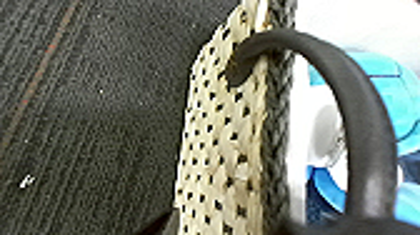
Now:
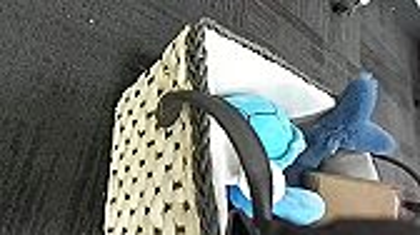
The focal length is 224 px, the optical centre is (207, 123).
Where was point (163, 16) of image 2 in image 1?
hidden
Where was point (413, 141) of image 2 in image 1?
out of view
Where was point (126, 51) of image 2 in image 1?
hidden
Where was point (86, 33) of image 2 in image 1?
[188, 37]
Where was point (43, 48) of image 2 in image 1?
[149, 54]
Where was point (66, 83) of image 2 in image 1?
[169, 90]
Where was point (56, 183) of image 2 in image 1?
[157, 202]
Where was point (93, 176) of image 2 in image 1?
hidden
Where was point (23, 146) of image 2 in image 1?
[128, 157]
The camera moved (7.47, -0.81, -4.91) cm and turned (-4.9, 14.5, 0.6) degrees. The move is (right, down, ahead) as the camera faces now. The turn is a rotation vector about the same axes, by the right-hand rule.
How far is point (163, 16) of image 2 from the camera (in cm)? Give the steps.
Same point in image 1: hidden, so can't triangulate
Depth by eye ≈ 39.6 cm
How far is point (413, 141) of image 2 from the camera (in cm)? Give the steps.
Same point in image 1: out of view, so can't triangulate
Depth by eye ≈ 120.3 cm
